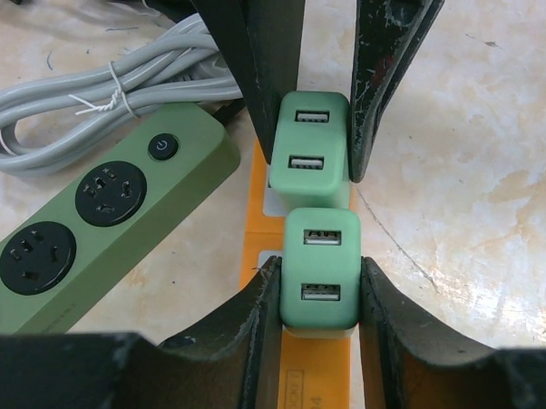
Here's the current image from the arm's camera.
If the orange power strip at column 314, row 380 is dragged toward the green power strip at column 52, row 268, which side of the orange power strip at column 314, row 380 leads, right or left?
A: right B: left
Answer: B
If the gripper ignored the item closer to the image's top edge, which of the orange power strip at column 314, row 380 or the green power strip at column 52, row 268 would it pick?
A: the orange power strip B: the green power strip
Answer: A
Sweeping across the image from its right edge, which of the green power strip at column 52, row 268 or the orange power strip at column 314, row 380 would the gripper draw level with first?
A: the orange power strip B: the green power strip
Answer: A
